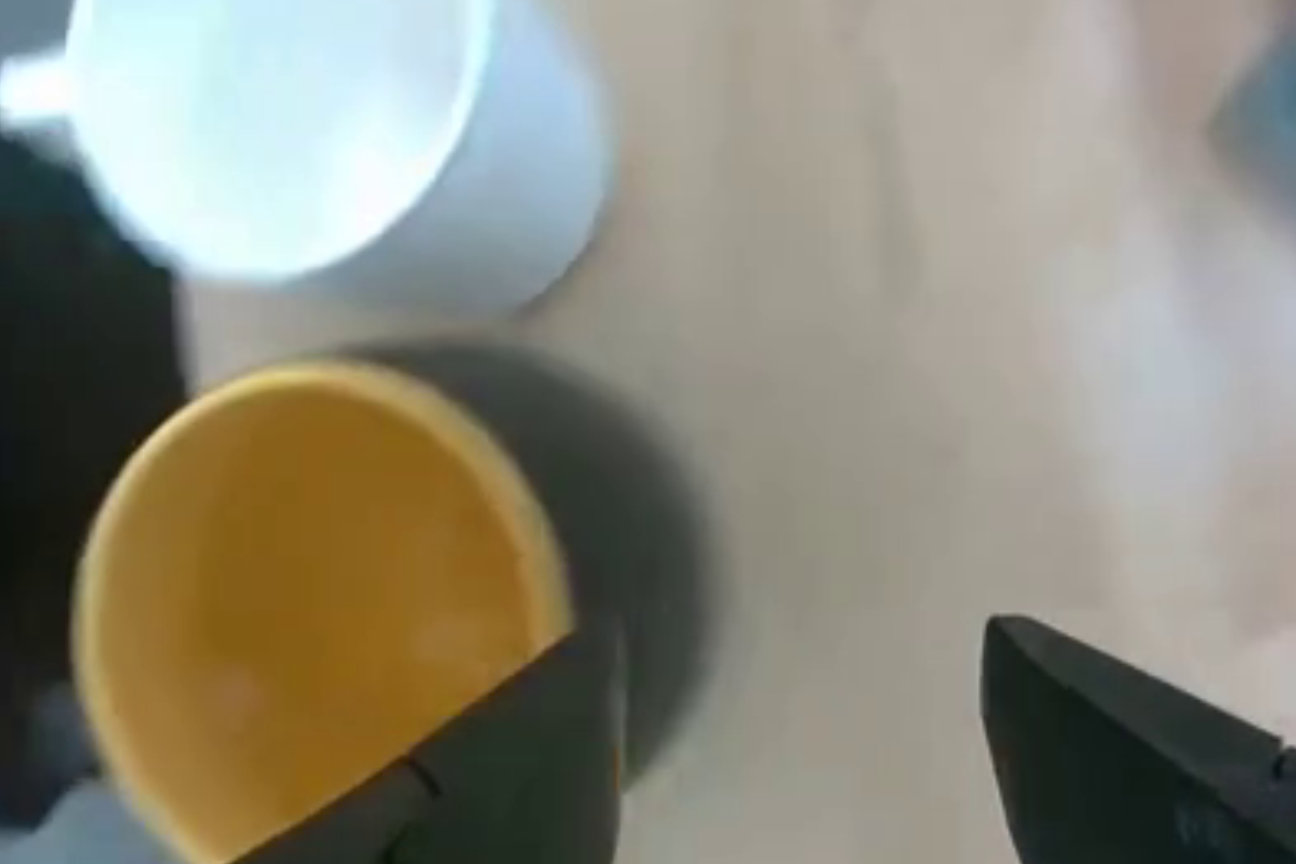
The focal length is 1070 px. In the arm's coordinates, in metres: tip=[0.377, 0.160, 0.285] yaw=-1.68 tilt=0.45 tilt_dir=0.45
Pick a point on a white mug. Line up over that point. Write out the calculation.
White mug: pixel (305, 87)
Spot straight below the gripper: (901, 560)
Gap right in the picture ≈ -0.104 m
Gap up in the picture ≈ 0.091 m
Picture right, in the arm's axes = (cos(yaw), sin(yaw)) = (cos(-1.68), sin(-1.68)) = (-0.109, -0.994)
Picture up, in the arm's axes = (-sin(yaw), cos(yaw)) = (0.994, -0.109)
Move = gap right × picture right + gap up × picture up = -0.104 × (-0.109, -0.994) + 0.091 × (0.994, -0.109) = (0.102, 0.093) m
Goal = tip + move = (0.377, 0.160) + (0.102, 0.093) = (0.479, 0.253) m
Distance to move = √(0.102² + 0.093²) = 0.138 m
Already lined up (within 0.02 m)? 0.138 ≥ 0.02, so no
